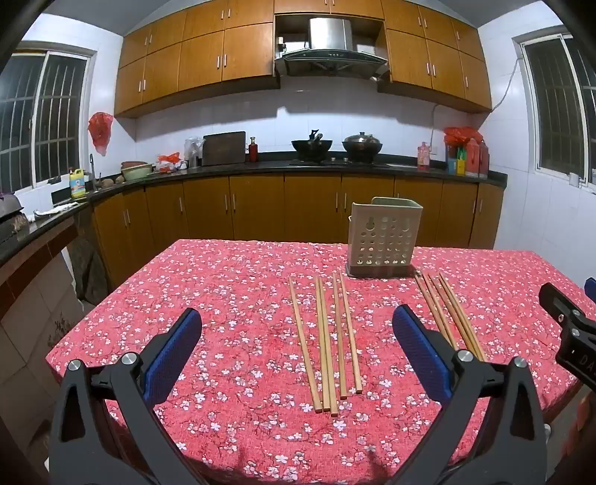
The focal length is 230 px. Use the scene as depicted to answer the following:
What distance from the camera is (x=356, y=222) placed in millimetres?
388

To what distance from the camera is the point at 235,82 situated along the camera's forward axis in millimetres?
1468

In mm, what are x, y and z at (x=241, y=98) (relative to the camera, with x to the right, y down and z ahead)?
(-514, -1317, 1768)

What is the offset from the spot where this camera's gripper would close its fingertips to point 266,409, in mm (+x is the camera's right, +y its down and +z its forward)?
(-31, 133, 54)

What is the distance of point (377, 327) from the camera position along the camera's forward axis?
0.973ft

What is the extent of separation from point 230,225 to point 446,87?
213.3 centimetres

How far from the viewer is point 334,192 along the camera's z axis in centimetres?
149.8

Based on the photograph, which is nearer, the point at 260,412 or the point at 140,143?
the point at 260,412

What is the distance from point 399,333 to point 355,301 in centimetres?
26.4

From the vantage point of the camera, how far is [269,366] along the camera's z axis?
0.784 feet

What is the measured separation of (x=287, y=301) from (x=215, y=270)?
0.182 meters

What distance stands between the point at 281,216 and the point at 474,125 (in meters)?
2.223

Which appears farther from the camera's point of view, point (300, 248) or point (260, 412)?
point (300, 248)

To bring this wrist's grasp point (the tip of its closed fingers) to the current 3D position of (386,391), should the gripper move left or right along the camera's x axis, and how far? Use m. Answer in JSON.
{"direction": "right", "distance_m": 0.097}

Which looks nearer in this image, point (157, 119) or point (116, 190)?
point (116, 190)

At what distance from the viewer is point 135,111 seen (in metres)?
1.551

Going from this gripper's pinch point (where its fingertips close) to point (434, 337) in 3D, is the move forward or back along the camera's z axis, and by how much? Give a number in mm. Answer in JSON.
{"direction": "back", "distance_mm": 53}

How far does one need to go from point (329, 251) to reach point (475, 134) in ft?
7.122

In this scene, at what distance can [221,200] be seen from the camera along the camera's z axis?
60.74 inches

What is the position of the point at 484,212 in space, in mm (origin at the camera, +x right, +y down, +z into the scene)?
(1595, -251, 1473)

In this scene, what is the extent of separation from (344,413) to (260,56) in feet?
6.450

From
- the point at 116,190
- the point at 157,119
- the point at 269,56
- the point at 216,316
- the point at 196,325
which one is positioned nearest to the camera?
the point at 196,325

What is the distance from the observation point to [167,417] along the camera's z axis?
0.155 metres

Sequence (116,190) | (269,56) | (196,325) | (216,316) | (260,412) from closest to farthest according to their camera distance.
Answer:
(196,325) < (260,412) < (216,316) < (116,190) < (269,56)

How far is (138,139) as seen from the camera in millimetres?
1888

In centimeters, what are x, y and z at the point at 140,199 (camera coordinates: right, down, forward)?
(-123.4, -33.6, 148.0)

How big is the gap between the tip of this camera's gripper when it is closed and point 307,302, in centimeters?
23.6
